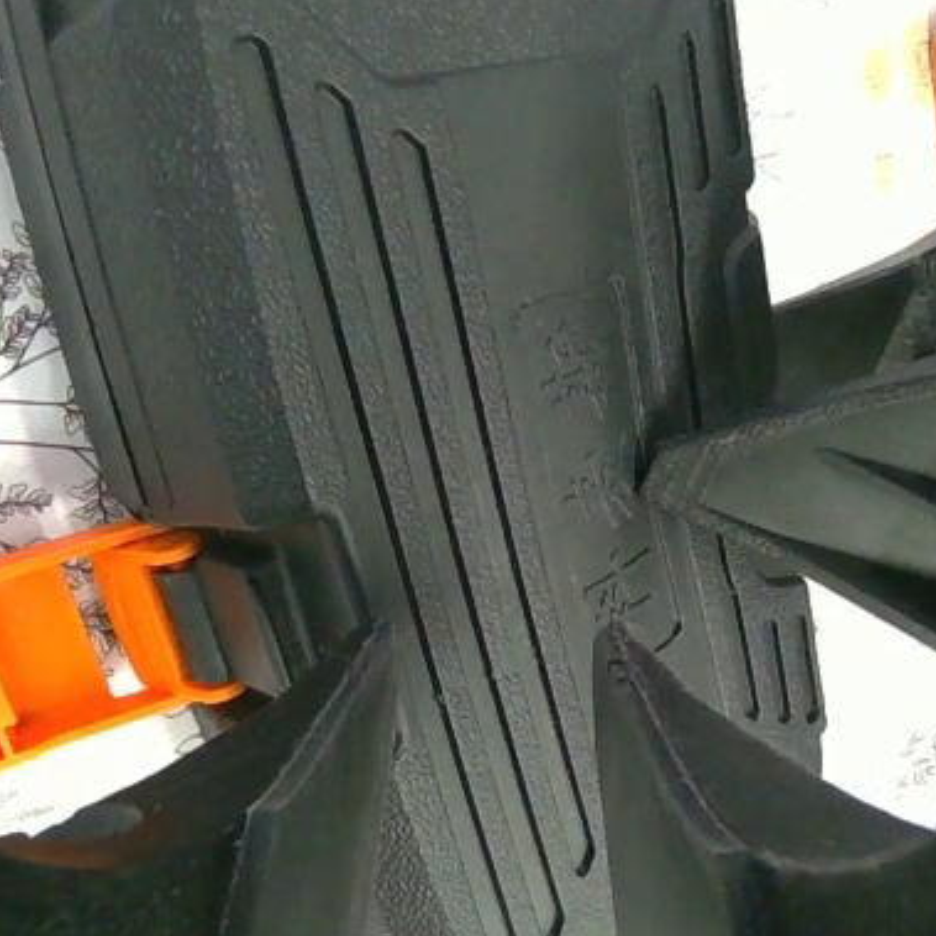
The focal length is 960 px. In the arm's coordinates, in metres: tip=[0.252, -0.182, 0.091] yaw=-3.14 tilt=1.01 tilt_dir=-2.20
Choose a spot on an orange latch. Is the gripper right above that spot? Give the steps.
Orange latch: pixel (1, 626)
Where the gripper would land: (419, 616)
Gap right in the picture: about -0.050 m
Gap up in the picture: about -0.003 m
Picture right, in the arm's axes = (cos(yaw), sin(yaw)) = (cos(-3.14), sin(-3.14)) = (-1.000, -0.002)
Picture up, in the arm's axes = (-sin(yaw), cos(yaw)) = (0.002, -1.000)
Move = gap right * picture right + gap up * picture up = -0.050 * (-1.000, -0.002) + (-0.003) * (0.002, -1.000) = (0.050, 0.003) m
Target = tip + move = (0.252, -0.182) + (0.050, 0.003) = (0.302, -0.179) m
Length of the move = sqrt(0.050^2 + 0.003^2) = 0.050 m
Lined up (within 0.02 m)? 0.050 >= 0.02, so no
